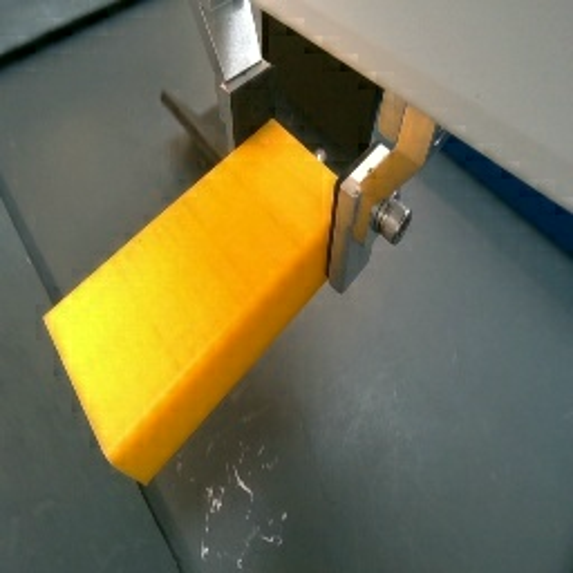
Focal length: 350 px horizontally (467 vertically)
Which of the point at (x=256, y=386) and the point at (x=531, y=240) is at the front, depth-wise?
point at (x=256, y=386)
Compare the depth of the point at (x=350, y=74) and the point at (x=249, y=518); which is closer to the camera?
point at (x=249, y=518)
Can you tell how far the point at (x=399, y=334) is from the camera? Give it in cm.
22.0
What's the depth to the point at (x=374, y=171)? Give it in cm.
11.5
Camera distance of the point at (x=415, y=258)? Give it in cm.
24.4
What is the direct line distance between the point at (x=374, y=171) and the point at (x=531, y=240)? Give it in cm.
20.5
